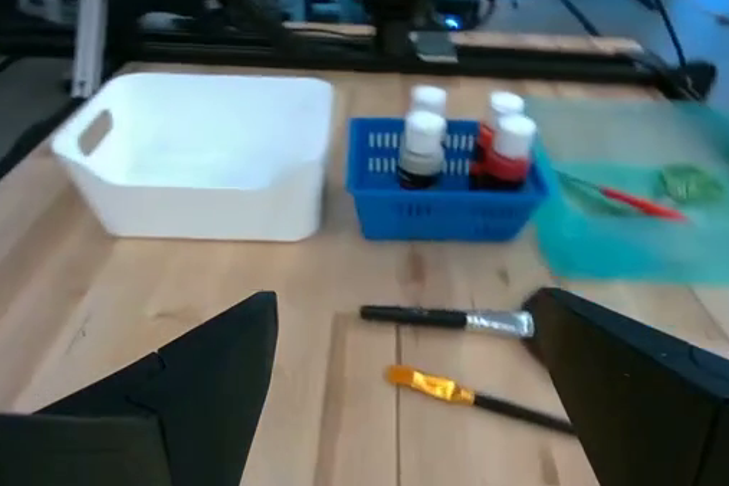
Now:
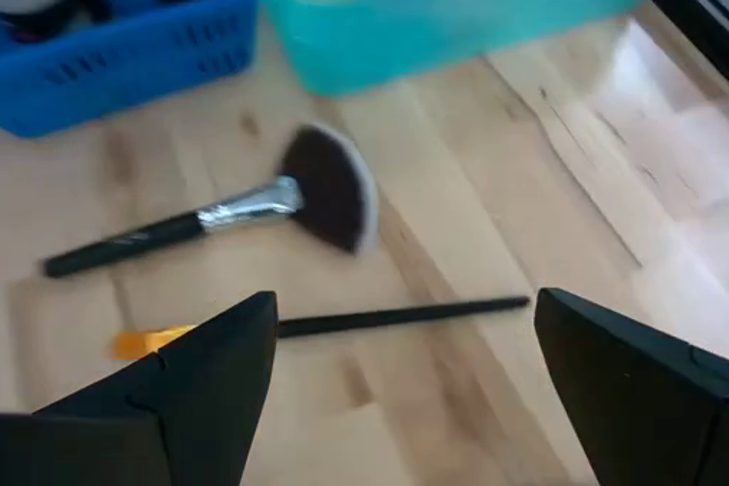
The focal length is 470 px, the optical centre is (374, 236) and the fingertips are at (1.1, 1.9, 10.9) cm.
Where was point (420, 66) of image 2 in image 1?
[635, 277]
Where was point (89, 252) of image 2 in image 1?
[391, 310]
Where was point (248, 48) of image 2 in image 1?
[517, 229]
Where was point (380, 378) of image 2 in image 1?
[565, 471]
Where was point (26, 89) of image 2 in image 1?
[390, 211]
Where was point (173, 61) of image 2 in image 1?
[464, 222]
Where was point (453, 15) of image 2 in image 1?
[668, 250]
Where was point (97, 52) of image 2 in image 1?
[430, 204]
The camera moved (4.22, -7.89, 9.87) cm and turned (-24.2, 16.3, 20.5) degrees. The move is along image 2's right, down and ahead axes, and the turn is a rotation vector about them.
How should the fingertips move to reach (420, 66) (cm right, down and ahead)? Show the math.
In image 1: (635, 277)
Lens distortion: small
With the camera's turn undone = (635, 277) rotated by (24.2, -16.3, -20.5) degrees = (459, 10)
Shift in y = 10 − 66 = -56 px
Pixels from centre = 10 − 236 = -226 px
Depth = (focal length × move down − pixels from centre × move ahead) / shift = (470 × (-7.89) − (-226) × 9.87) / (-56) = (-3708.3 − (-2230.62)) / (-56) = -1477.68 / (-56) = 26.4 cm
Right of the camera = (x − centre x) × depth / focal length = (420 − 374) × 26.4 / 470 = 2.6 cm
Down from the camera = (y − centre y) × depth / focal length = (66 − 236) × 26.4 / 470 = -9.5 cm
From the fingertips = (right, down, depth) − fingertips = (2.6, -9.5, 26.4) − (1.1, 1.9, 10.9) = (1.5, -11.4, 15.5) cm
If I closed now, would that point be between the fingertips? no
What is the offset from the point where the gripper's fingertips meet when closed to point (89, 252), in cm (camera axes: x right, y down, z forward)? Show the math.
In image 1: (391, 310)
Lens distortion: small
With the camera's turn undone = (391, 310) rotated by (24.2, -16.3, -20.5) degrees = (244, 124)
Shift in x = 244 − 89 = 155 px
Pixels from centre = 244 − 374 = -130 px
Depth = (focal length × move right − pixels from centre × move ahead) / shift = (470 × 4.22 − (-130) × 9.87) / 155 = (1983.4 − (-1283.1)) / 155 = 3266.5 / 155 = 21.1 cm
Right of the camera ≈ -13.0 cm
Down from the camera ≈ 0.7 cm
From the fingertips = (right, down, depth) − fingertips = (-13.0, 0.7, 21.1) − (1.1, 1.9, 10.9) = (-14.1, -1.2, 10.2) cm
If I closed now, would that point be between the fingertips? no
